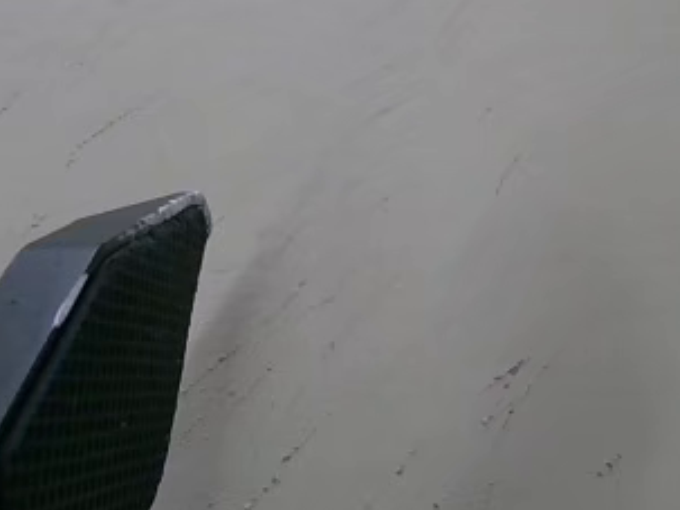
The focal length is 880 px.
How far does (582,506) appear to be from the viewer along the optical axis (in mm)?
105

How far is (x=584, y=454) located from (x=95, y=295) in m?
0.064

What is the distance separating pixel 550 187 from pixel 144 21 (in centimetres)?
7.1

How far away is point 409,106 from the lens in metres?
0.135

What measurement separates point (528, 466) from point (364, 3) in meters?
0.080

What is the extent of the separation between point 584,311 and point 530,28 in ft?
0.173

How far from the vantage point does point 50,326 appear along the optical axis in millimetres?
68

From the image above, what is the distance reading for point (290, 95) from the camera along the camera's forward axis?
136mm

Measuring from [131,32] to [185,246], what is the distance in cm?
5.6

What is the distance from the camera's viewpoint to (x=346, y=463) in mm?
108

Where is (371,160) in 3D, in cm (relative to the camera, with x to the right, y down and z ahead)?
(0.5, -1.4, 13.0)

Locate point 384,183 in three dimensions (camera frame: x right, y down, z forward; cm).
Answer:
(0.7, -1.1, 12.8)

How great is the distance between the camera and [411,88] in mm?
137

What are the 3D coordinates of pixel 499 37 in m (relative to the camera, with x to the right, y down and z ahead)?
(0.027, -0.036, 0.142)

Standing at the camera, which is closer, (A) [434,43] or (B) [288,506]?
(B) [288,506]

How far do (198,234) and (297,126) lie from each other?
3.4 cm

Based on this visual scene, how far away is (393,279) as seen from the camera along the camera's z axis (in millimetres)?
120

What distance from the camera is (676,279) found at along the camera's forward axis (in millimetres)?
119

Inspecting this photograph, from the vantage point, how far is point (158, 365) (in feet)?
0.298
